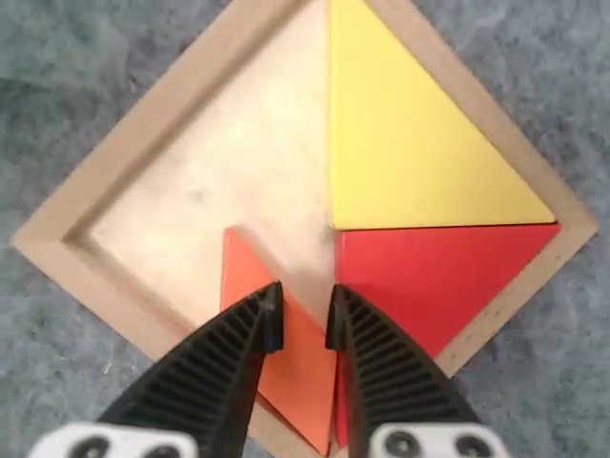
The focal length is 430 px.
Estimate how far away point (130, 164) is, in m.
0.120
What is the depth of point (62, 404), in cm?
13.4
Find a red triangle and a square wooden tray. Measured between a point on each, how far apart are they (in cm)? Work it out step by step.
Red triangle: at (433, 277), depth ≈ 13.1 cm
Square wooden tray: at (221, 148), depth ≈ 12.7 cm
Difference across the image ≈ 7.4 cm
Depth difference = 13.1 − 12.7 = 0.4 cm
Distance = √(difference across the image² + depth difference²) = √(7.4² + 0.4²) = 7.4 cm
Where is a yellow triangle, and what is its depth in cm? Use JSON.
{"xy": [412, 162], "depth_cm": 12.7}
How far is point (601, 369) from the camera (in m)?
0.149
